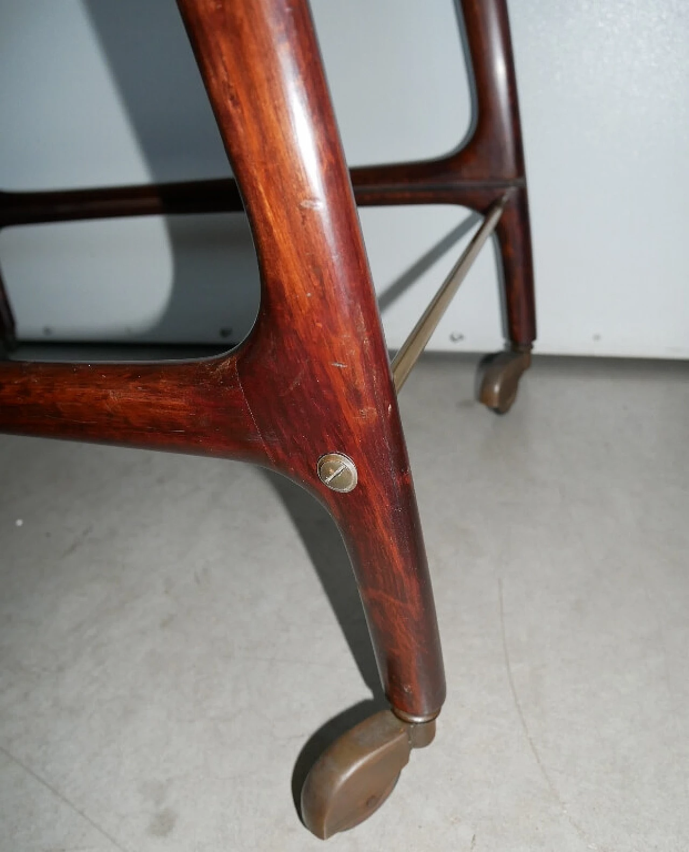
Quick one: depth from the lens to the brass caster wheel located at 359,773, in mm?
About 448 millimetres.

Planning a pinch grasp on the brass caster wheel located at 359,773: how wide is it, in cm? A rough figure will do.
About 3 centimetres.

